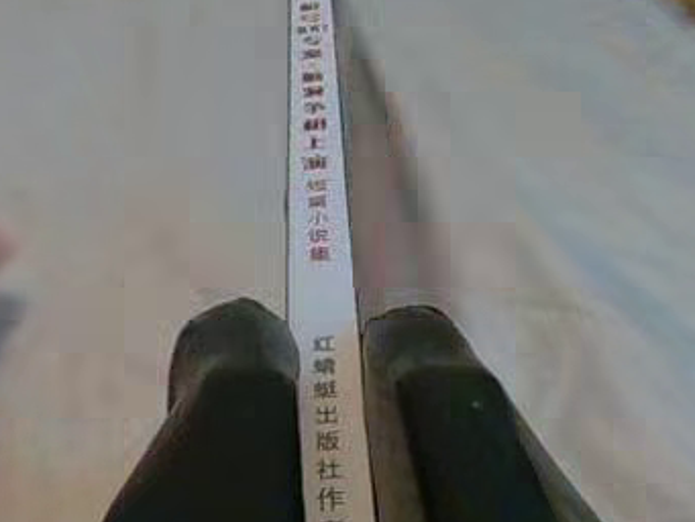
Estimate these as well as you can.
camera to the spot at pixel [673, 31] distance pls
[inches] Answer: It's roughly 27.1in from the lens.
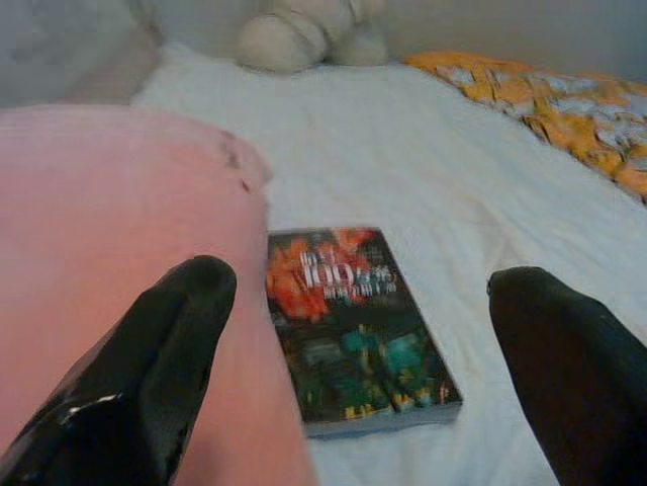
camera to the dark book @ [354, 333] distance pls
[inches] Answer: It's roughly 12.5in from the lens.
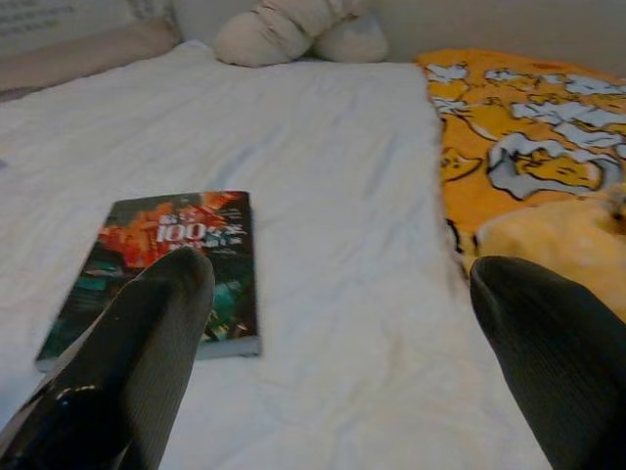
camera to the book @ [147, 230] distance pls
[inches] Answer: It's roughly 14.9in from the lens.
